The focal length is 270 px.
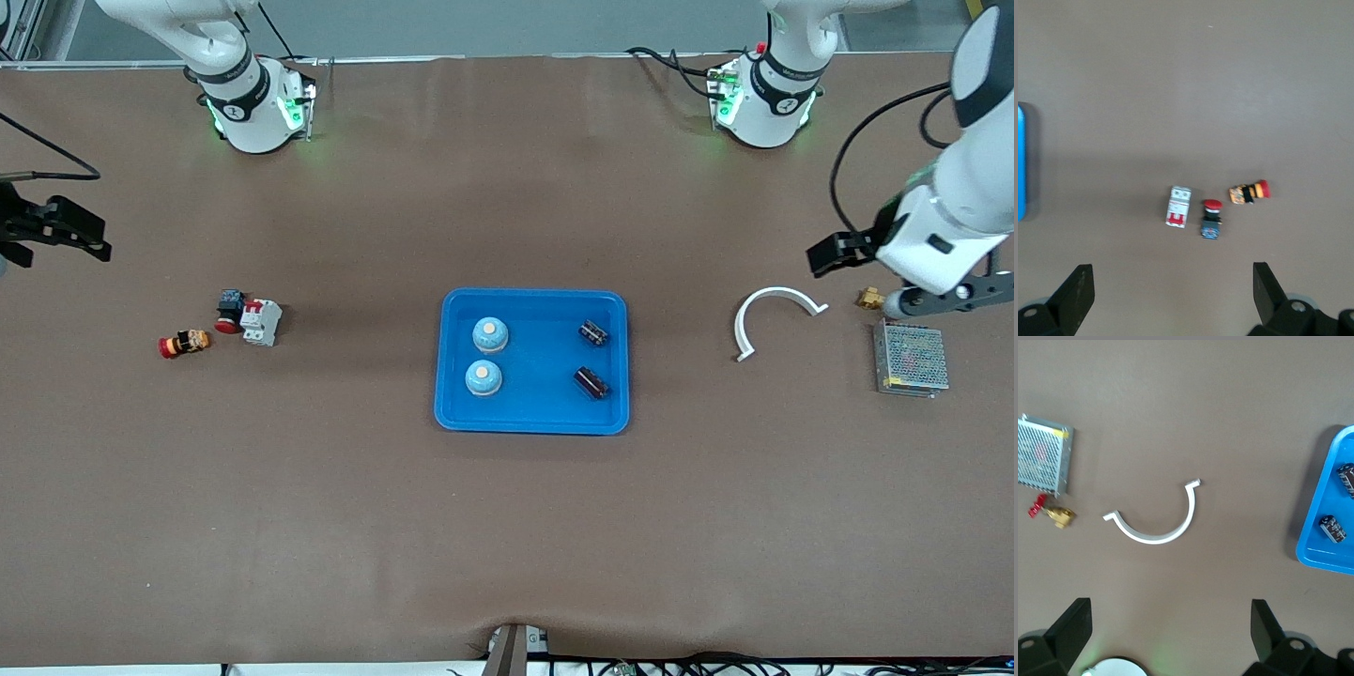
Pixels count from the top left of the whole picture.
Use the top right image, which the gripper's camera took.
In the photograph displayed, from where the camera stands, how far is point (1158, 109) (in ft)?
1.83

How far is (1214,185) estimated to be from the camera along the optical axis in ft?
1.88

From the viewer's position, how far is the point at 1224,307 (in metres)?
0.61

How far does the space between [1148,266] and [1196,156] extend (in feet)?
0.89

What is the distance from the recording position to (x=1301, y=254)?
0.58m

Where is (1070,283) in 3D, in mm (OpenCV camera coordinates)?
(-54, 54, 126)

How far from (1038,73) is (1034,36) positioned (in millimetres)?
73

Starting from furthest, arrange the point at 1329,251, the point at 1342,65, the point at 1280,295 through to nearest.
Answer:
1. the point at 1329,251
2. the point at 1342,65
3. the point at 1280,295

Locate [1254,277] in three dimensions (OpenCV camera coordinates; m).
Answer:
(0.037, 0.058, 0.142)

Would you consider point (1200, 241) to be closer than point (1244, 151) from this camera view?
No

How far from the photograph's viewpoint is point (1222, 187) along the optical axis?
0.57 m

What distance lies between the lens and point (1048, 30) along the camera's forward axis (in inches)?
21.64

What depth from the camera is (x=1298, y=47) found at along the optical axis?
51.9cm

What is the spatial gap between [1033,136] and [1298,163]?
56.3 cm

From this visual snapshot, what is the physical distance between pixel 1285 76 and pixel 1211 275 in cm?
45.0

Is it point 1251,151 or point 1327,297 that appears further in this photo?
point 1327,297

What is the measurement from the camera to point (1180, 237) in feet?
1.95
